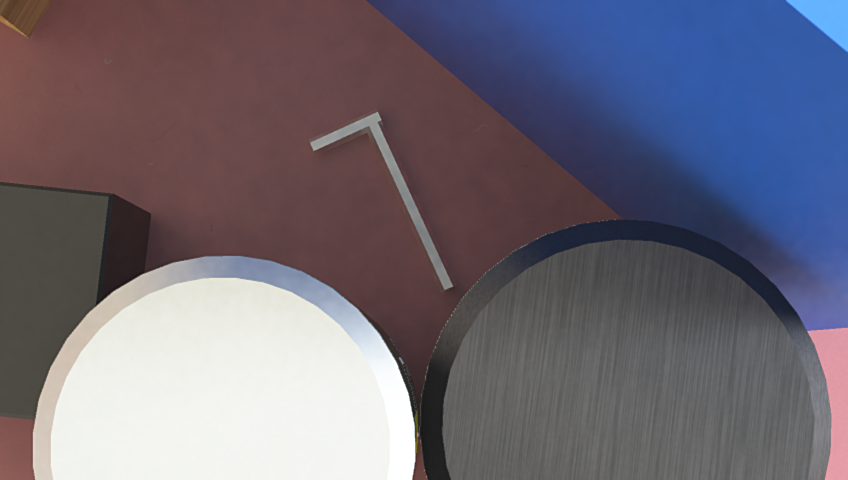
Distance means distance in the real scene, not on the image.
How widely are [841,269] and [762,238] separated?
0.090 ft

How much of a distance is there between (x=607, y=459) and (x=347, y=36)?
156 millimetres

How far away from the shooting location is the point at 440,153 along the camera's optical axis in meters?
0.409

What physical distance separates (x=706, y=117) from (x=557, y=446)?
0.068 meters

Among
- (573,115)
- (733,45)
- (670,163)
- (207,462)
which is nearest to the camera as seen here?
(733,45)

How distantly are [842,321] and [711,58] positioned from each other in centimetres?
10.4

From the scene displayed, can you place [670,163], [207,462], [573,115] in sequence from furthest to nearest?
[573,115]
[670,163]
[207,462]

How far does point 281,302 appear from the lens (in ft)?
0.933

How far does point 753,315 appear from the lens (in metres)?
0.296

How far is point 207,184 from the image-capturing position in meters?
0.409

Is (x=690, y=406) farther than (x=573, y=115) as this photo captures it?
No

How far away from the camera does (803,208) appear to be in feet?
0.870

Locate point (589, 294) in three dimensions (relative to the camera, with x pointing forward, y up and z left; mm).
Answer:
(296, -10, -30)

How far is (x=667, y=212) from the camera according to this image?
356 millimetres

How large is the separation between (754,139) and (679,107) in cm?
2.0

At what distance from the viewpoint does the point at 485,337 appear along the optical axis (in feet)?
0.970

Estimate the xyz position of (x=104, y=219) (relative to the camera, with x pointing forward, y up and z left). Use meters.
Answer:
(0.358, 0.004, 0.069)

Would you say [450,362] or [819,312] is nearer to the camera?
[450,362]

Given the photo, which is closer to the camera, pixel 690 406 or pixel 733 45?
pixel 733 45

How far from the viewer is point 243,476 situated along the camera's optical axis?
0.282 m

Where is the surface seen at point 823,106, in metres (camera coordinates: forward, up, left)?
(0.212, 0.017, -0.051)

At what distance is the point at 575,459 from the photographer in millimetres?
294

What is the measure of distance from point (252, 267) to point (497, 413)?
0.051 metres
